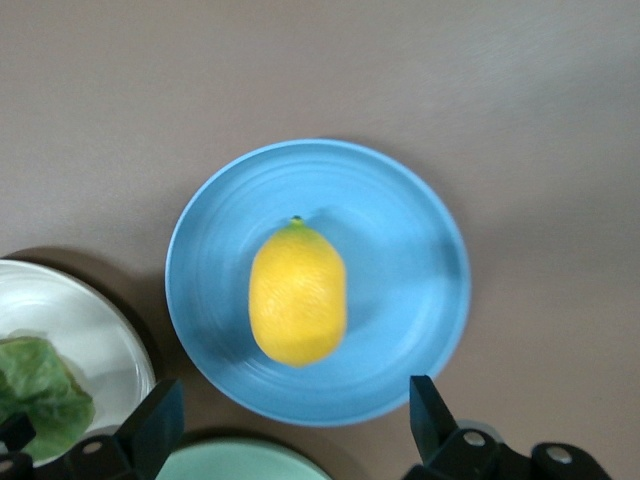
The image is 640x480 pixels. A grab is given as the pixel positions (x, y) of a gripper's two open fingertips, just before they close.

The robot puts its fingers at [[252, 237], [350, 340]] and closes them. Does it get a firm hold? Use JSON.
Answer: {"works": true}

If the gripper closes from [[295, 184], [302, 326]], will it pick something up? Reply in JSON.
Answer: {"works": false, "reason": "finger_hits_object"}

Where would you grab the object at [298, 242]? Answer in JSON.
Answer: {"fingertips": [[237, 289], [362, 287]]}

